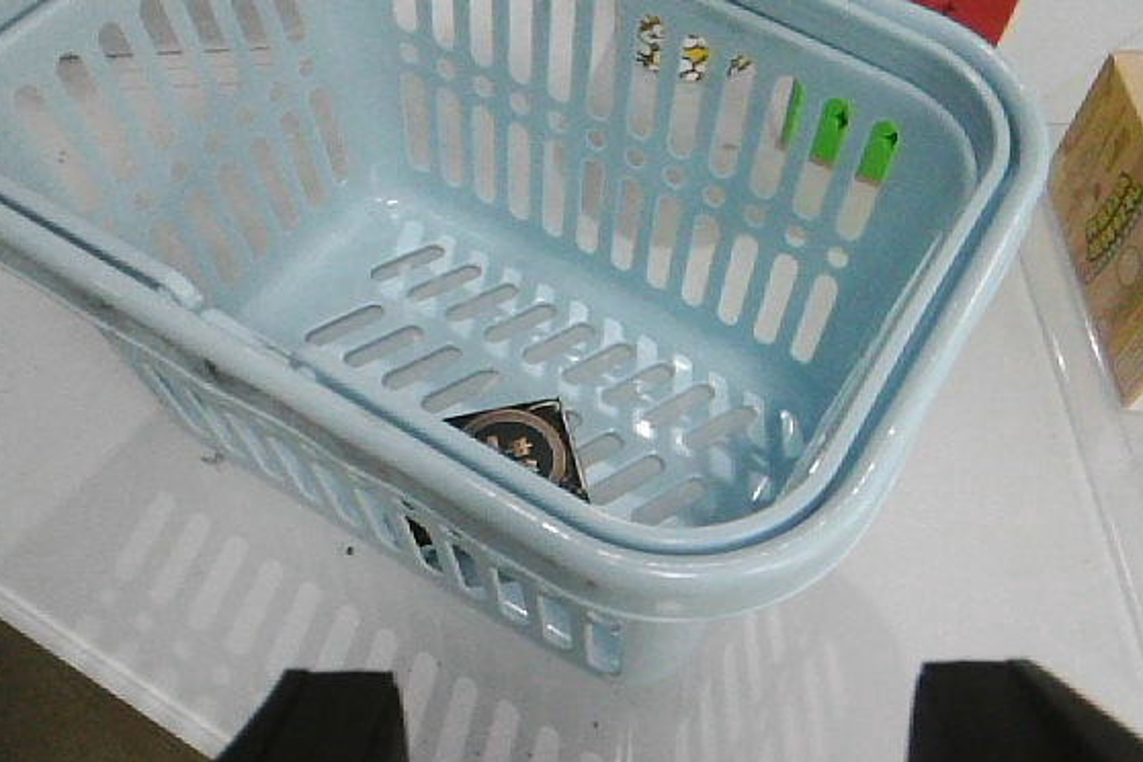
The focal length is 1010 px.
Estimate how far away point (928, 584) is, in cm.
43.8
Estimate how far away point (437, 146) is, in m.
0.481
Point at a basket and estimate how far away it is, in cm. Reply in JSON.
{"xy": [722, 226], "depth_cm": 41.9}
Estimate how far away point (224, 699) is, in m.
0.390
